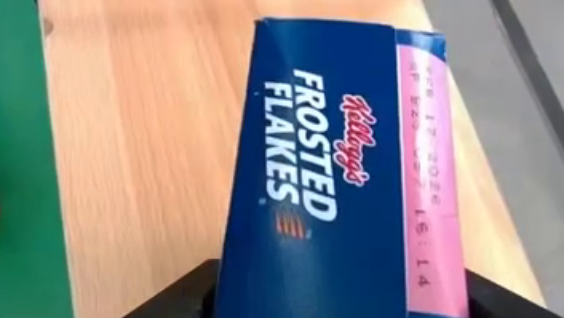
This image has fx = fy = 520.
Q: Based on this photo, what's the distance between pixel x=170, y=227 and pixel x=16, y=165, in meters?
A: 0.202 m
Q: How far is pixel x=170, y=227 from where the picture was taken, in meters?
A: 0.209 m
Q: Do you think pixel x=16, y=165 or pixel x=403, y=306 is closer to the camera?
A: Pixel x=403, y=306
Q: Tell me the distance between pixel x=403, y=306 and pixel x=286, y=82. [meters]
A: 0.043 m
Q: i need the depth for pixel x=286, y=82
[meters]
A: 0.093 m
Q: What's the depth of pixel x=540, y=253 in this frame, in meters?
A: 1.332 m
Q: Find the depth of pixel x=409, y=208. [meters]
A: 0.083 m
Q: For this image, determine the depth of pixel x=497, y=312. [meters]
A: 0.077 m
